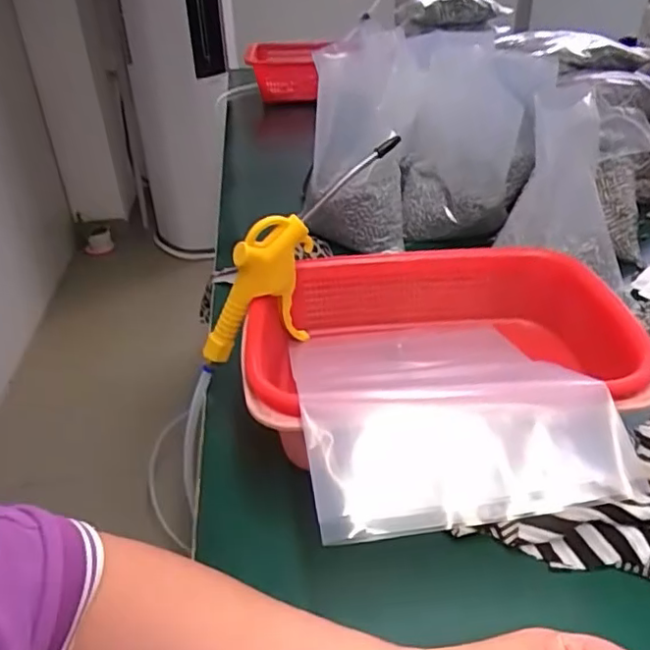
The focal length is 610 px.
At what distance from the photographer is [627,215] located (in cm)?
71.6

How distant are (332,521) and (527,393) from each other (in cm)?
15.6

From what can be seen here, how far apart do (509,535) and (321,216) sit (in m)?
0.449

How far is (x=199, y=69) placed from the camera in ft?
8.282

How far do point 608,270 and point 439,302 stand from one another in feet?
0.590

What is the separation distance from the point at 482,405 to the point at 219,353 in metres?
0.232

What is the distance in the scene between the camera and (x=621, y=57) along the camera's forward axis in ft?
2.864

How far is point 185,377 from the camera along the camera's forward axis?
2254 millimetres

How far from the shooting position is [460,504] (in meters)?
0.361

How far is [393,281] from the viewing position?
58.1 centimetres

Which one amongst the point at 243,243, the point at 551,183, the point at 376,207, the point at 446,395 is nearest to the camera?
the point at 446,395

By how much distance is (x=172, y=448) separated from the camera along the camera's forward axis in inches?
56.58

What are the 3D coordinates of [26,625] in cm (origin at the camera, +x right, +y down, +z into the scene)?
(-13.3, 13.4, 27.2)

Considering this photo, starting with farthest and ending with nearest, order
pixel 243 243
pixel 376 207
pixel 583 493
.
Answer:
1. pixel 376 207
2. pixel 243 243
3. pixel 583 493

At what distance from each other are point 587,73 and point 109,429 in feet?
6.259

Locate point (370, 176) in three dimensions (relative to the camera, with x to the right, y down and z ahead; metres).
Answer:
(0.055, -0.180, 0.740)

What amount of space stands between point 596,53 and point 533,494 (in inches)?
29.58

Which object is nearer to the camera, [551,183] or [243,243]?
[243,243]

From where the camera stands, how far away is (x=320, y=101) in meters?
0.821

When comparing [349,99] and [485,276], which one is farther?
[349,99]

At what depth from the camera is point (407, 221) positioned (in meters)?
0.782

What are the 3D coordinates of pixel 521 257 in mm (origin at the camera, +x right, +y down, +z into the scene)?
(179, -61, 557)

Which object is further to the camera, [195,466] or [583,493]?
[195,466]
